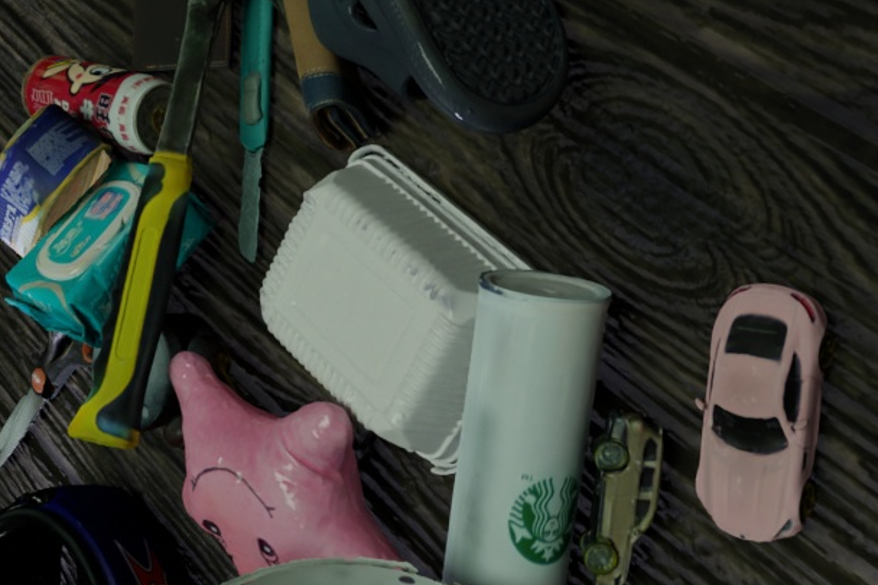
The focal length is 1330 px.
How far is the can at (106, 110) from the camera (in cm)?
92.9
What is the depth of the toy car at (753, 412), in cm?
61.9
